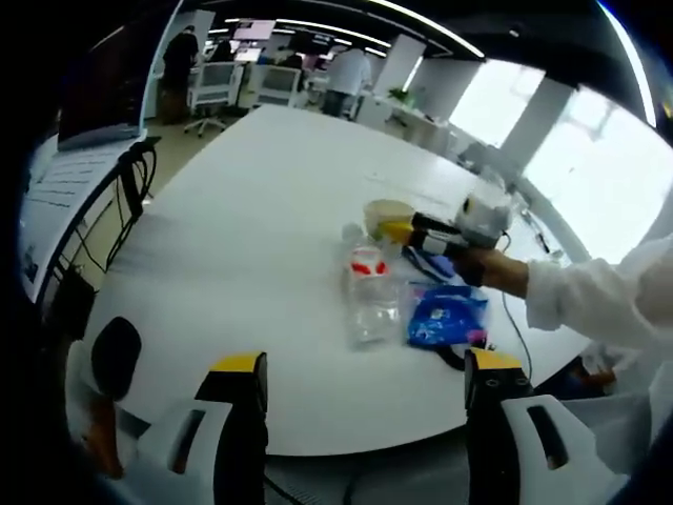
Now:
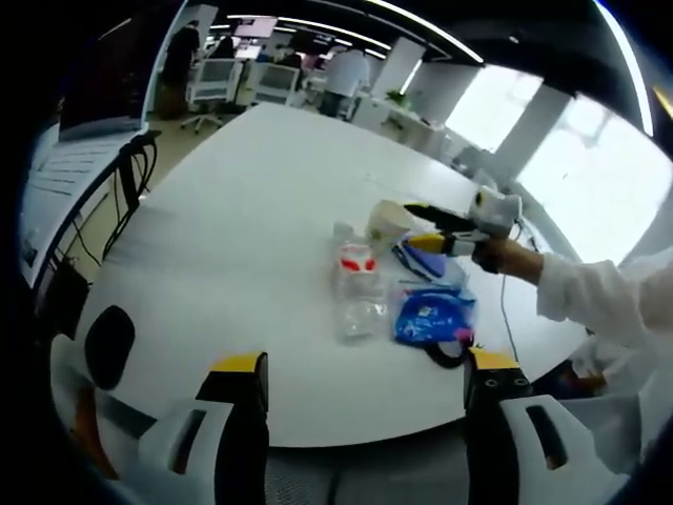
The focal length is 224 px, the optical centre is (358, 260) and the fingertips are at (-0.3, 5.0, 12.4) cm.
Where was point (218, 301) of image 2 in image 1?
[224, 308]
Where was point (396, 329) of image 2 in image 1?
[409, 333]
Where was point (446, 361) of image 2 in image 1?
[458, 363]
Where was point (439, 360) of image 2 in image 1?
[452, 363]
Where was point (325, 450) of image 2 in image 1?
[337, 458]
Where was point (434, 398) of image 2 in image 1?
[446, 402]
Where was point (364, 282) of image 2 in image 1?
[375, 287]
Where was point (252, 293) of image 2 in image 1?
[259, 299]
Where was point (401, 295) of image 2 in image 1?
[412, 297]
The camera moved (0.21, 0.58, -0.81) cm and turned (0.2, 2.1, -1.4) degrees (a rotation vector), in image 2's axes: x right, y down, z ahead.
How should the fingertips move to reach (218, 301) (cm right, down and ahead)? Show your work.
Match in image 1: (224, 308)
Lens distortion: too large to triangulate
Depth ≈ 22.8 cm
Right of the camera ≈ -16.9 cm
Down from the camera ≈ 5.0 cm
From the fingertips = (right, down, depth) - fingertips = (-16.9, 5.0, 22.8) - (-0.3, 5.0, 12.4) = (-16.6, 0.0, 10.4) cm
Between the fingers? no
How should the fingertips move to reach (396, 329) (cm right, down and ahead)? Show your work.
Match in image 1: (409, 333)
Lens distortion: small
With the camera's turn undone = (409, 333) rotated by (-0.2, -2.1, 1.4) degrees = (399, 334)
Shift in y = 334 - 329 = 5 px, too small to triangulate
Depth ≈ 29.9 cm
Right of the camera ≈ 5.4 cm
Down from the camera ≈ 9.7 cm
From the fingertips = (right, down, depth) - fingertips = (5.4, 9.7, 29.9) - (-0.3, 5.0, 12.4) = (5.7, 4.7, 17.5) cm
Between the fingers? no
